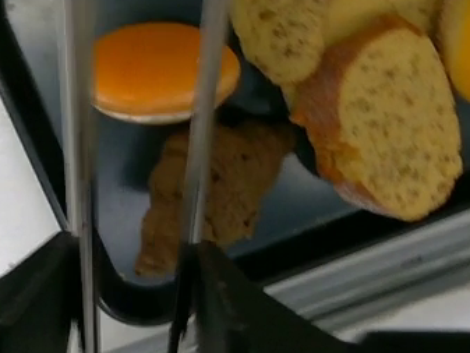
The span of the bread slice near <375, 109> from edge to edge is 7.7 cm.
As far as I can tell, the bread slice near <375, 109> is 28.8 cm from the camera.
